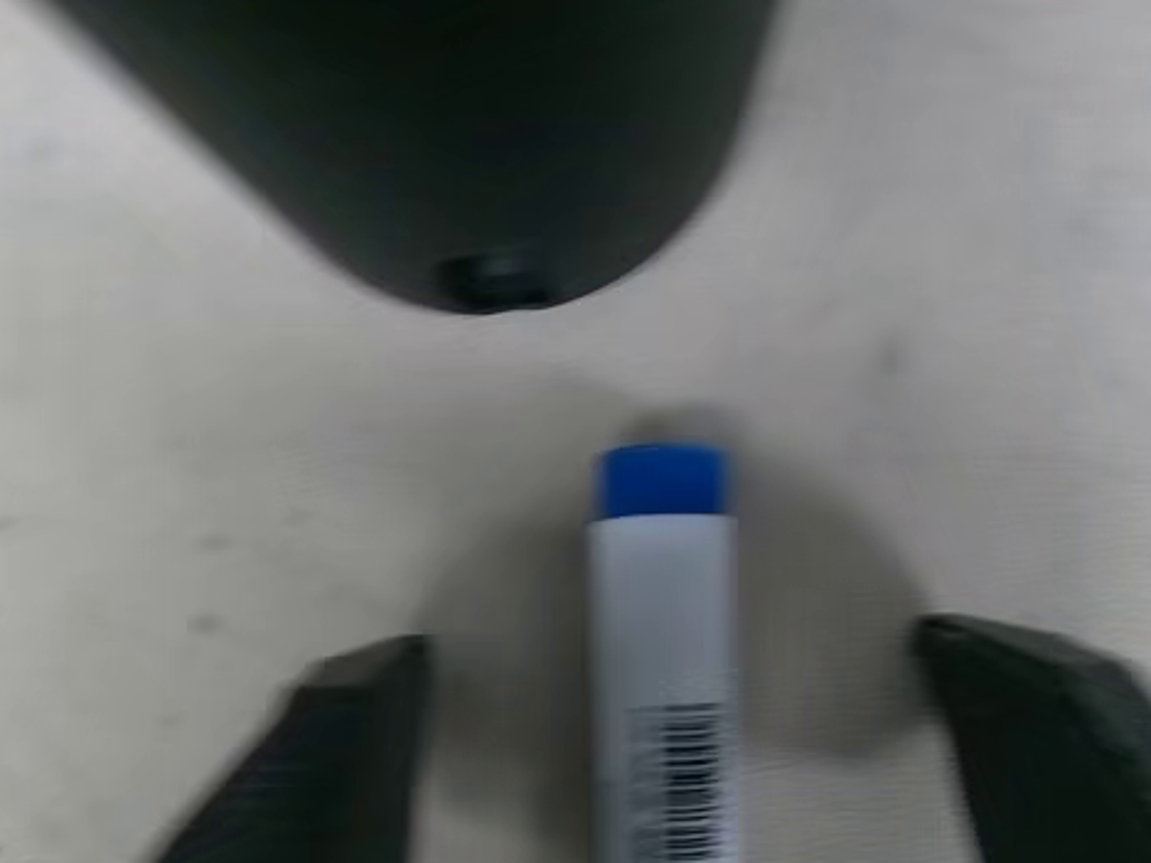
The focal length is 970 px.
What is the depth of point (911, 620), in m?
0.11
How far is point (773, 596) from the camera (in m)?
0.11
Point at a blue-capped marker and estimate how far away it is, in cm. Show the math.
Location: (665, 527)
Opposite edges: (602, 791), (735, 788)
Size in pixels = √((735 − 602)² + (791 − 788)²) = 133 px
True size ≈ 1.3 cm
Depth = focal length × true size / size in pixels = 970 × 1.3 / 133 = 9.5 cm
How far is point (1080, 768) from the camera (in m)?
0.07
